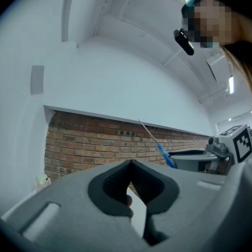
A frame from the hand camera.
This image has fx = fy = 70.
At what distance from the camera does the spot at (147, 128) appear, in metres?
About 0.935 metres from the camera.
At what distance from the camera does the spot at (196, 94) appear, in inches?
Depth: 89.8 inches.
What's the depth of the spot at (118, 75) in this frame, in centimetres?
Maybe 78.8 centimetres.
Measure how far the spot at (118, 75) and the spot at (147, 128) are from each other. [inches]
Roughly 29.7 inches.
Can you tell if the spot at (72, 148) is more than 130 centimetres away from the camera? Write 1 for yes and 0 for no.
0
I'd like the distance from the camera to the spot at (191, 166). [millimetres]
Close to 101 millimetres.
